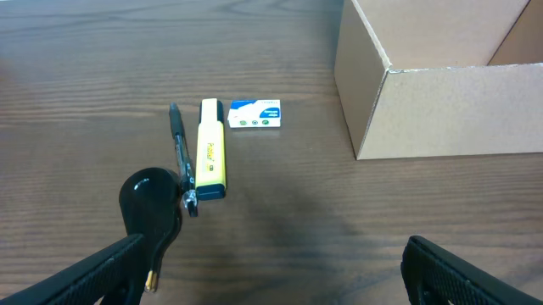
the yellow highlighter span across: 1.0 in
